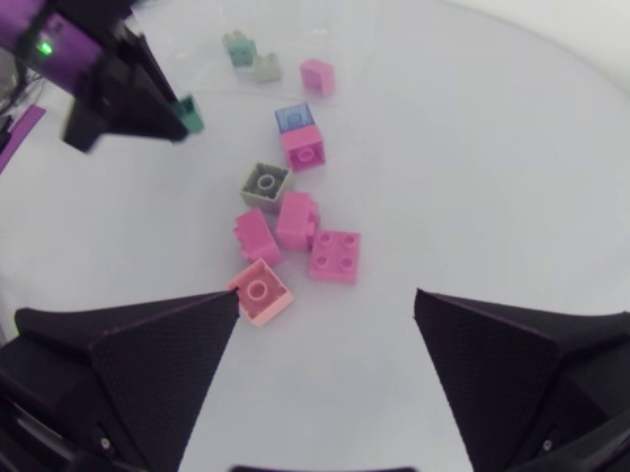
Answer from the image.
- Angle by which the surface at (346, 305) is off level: 0°
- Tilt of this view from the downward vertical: 27°
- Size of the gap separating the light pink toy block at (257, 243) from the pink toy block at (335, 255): 1 inch
